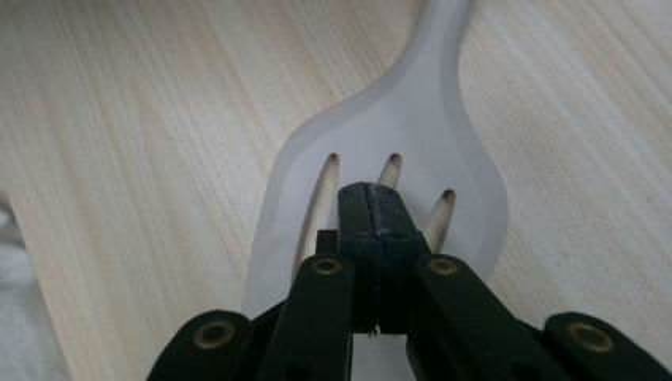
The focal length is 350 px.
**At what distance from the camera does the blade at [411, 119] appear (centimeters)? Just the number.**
11.5

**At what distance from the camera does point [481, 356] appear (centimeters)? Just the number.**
4.8

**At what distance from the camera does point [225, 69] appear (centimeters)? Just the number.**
12.8

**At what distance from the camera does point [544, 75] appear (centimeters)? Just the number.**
11.1

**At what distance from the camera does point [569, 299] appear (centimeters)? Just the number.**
10.2

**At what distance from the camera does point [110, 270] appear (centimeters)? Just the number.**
12.5

